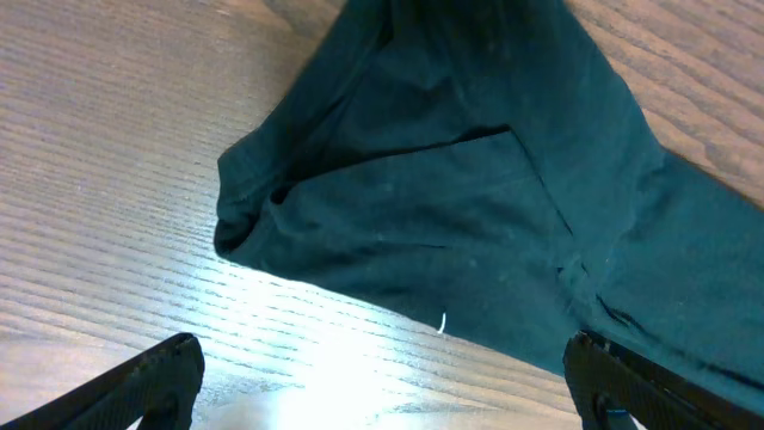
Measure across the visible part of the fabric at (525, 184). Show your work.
Actual size: about 18.1 cm
Edges: (472, 340), (580, 27)
Apparent size = sqrt((580 - 472)^2 + (340 - 27)^2) = 331 px
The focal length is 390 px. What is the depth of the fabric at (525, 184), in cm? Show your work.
Depth = focal length * actual size / apparent size = 390 * 18.1 / 331 = 21.3 cm
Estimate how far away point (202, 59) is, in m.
0.181
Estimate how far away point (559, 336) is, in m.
0.240
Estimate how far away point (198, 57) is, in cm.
18.1
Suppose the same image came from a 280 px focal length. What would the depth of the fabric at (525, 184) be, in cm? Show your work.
Depth = focal length * actual size / apparent size = 280 * 18.1 / 331 = 15.3 cm
